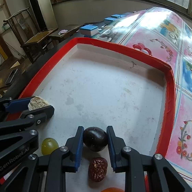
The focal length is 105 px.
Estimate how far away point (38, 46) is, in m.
0.982
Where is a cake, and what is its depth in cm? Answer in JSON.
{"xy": [38, 103], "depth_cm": 13.2}
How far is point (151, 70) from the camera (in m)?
0.168
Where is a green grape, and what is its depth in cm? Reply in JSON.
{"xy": [49, 146], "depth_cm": 10.5}
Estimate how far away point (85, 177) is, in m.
0.102
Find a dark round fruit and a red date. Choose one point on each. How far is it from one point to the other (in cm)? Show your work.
Dark round fruit: pixel (95, 139), depth ≈ 10.2 cm
Red date: pixel (98, 169), depth ≈ 9.3 cm
Gap in the image plane ≈ 3.2 cm
Depth gap = 10.2 − 9.3 = 0.9 cm
Straight-line distance = √(gap in the image plane² + depth gap²) = √(3.2² + 0.9²) = 3.3 cm
